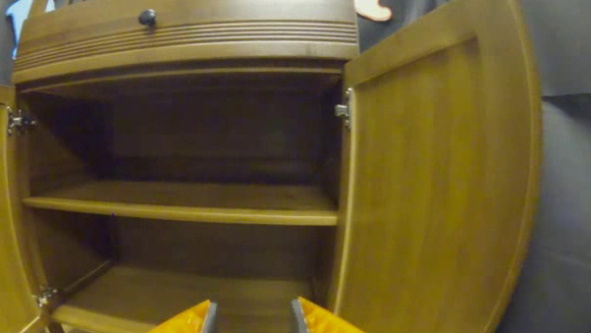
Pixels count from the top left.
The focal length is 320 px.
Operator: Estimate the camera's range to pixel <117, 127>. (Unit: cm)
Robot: It's 69.7 cm away.
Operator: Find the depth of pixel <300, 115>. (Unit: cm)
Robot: Looks like 73.5 cm.
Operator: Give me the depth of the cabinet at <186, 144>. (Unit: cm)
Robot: It's 71.7 cm away.
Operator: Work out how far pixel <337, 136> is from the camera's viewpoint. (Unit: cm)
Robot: Roughly 47.4 cm from the viewpoint.
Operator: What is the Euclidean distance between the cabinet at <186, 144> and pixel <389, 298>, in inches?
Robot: 23.7 in or so.
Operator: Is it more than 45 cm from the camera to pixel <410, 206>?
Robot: No
